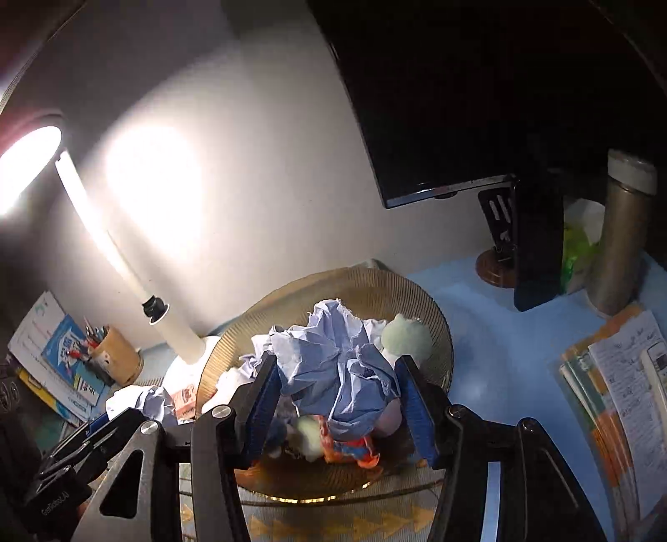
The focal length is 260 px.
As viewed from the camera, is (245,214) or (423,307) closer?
(423,307)

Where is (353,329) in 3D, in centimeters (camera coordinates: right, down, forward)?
(0.8, 1.6, 12.2)

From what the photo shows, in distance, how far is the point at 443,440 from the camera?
6.7 centimetres

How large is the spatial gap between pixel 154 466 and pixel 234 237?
334 mm

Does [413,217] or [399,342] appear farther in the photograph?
[413,217]

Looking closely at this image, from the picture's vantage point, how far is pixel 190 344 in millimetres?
363

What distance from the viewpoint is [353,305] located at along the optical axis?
0.33 m

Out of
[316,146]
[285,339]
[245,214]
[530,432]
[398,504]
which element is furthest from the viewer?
[245,214]

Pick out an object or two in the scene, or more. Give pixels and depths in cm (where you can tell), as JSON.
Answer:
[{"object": "bowl", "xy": [363, 284], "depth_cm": 31.7}, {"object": "monitor", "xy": [459, 104], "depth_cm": 14.9}, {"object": "pale green plush", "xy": [407, 338], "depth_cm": 22.1}, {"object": "pen holder", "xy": [117, 355]}]

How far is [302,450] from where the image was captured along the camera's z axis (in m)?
0.21

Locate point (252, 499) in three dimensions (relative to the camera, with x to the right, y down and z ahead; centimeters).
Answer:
(-8.9, 21.5, 19.7)

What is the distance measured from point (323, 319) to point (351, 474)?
14.5 centimetres

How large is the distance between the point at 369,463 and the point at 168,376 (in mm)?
378

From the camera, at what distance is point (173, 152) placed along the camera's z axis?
0.825ft

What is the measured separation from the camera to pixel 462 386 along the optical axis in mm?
230

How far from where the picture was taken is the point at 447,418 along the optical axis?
0.240ft

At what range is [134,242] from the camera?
0.32 meters

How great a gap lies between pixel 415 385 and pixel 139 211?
16.62 inches
